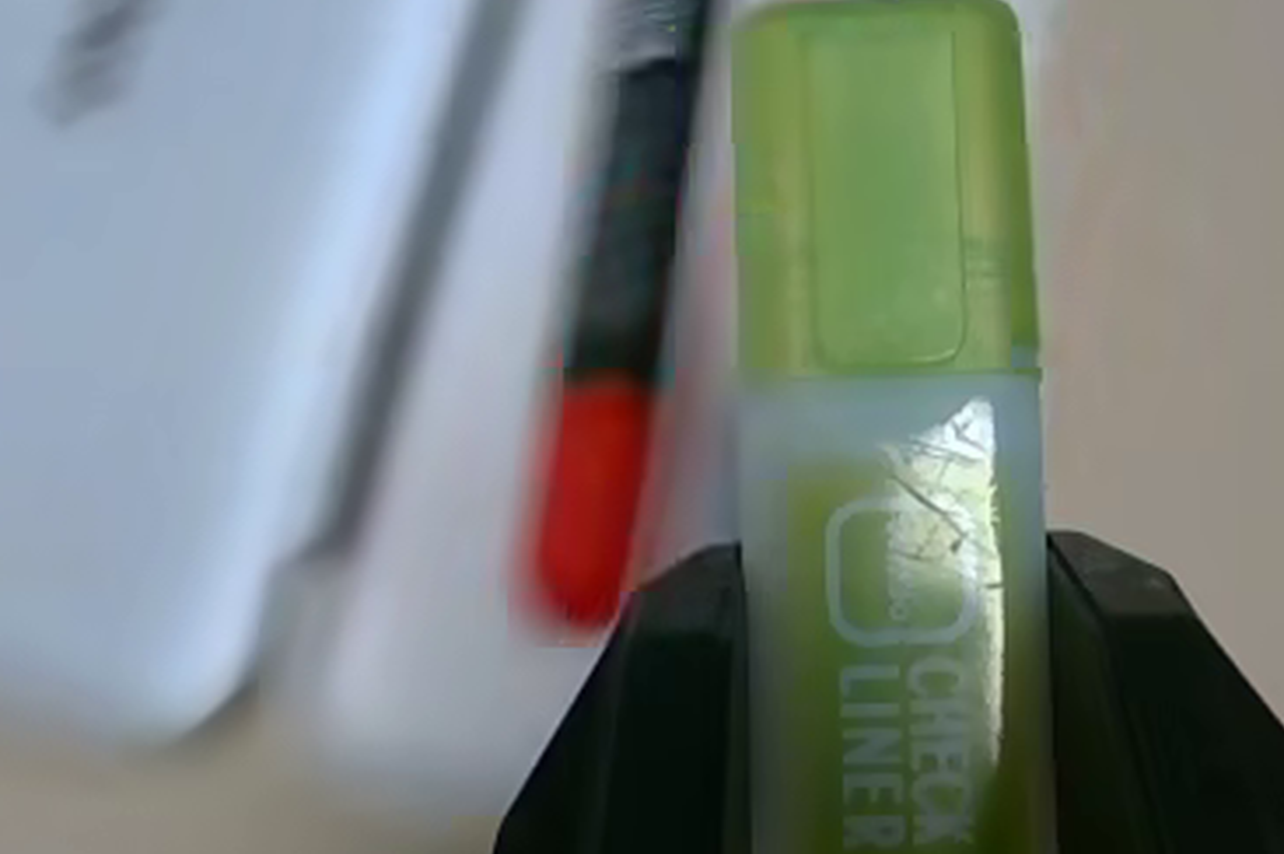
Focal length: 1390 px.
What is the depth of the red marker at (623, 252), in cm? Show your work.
True size ≈ 1.2 cm
Edge pixels: (590, 247), (673, 261)
Size in the image = √((673 - 590)² + (261 - 247)²) = 84 px
Depth = focal length · true size / size in the image = 1390 · 1.2 / 84 = 19.9 cm
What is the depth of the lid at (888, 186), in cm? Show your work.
True size ≈ 2.3 cm
Edge pixels: (738, 194), (1028, 180)
Size in the image = √((1028 - 738)² + (194 - 180)²) = 290 px
Depth = focal length · true size / size in the image = 1390 · 2.3 / 290 = 11.0 cm
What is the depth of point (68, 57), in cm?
23.2
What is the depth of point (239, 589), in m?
0.200
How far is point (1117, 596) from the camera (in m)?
0.102
